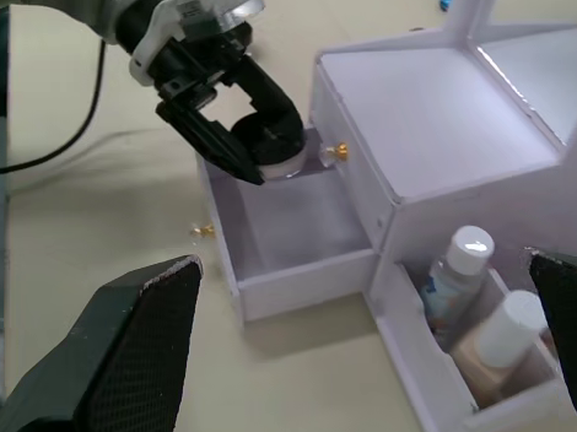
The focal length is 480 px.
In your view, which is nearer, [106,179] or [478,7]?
[478,7]

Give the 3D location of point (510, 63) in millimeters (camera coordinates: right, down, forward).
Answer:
(174, -120, 366)

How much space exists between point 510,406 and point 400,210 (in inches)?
4.75

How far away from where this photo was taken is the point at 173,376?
0.275ft

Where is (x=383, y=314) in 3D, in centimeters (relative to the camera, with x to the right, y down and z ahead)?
(7.0, 7.1, 34.5)

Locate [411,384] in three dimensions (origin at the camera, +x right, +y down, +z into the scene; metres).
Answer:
(0.082, 0.112, 0.313)

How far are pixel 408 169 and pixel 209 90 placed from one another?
14.5cm

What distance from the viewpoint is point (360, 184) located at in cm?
32.1

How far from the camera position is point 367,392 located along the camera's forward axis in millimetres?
323

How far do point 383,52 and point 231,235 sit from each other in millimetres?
187

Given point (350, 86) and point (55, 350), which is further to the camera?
point (350, 86)

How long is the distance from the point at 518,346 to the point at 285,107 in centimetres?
22.0

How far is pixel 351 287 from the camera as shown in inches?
13.90

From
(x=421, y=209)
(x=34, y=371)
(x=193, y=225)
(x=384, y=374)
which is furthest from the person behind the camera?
(x=193, y=225)

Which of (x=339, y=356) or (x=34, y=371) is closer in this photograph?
(x=34, y=371)

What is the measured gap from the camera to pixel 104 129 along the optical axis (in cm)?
47.0

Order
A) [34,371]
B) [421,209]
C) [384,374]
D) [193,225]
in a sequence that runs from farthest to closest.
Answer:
[193,225]
[384,374]
[421,209]
[34,371]

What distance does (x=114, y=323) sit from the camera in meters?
0.069

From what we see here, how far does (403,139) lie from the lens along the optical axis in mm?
307

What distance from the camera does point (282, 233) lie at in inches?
15.35

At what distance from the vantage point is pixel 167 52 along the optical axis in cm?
31.7

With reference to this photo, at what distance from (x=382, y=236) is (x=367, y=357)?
96mm
